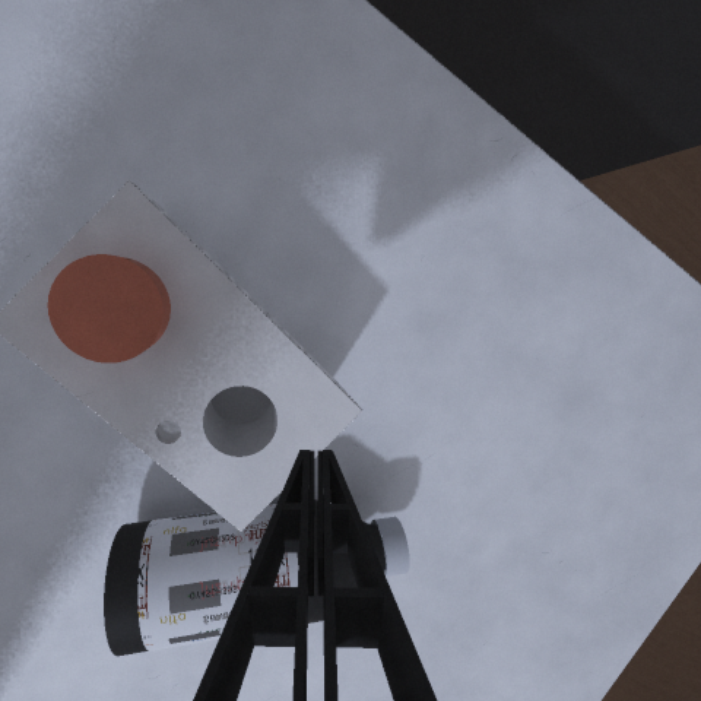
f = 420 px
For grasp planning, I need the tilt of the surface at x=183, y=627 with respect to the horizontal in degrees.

8

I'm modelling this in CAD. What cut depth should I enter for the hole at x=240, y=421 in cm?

4

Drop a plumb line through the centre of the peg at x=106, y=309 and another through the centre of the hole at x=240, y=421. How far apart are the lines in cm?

7

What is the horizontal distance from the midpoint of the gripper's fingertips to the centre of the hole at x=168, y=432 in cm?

6

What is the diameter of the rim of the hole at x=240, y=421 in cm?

3

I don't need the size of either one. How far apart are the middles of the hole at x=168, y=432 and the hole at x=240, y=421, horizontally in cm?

3

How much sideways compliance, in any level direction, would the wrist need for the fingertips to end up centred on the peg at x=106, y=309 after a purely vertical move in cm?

9

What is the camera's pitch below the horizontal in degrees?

73

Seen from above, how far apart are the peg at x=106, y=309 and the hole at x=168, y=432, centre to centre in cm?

5

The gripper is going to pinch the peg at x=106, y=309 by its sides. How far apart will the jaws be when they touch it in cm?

4

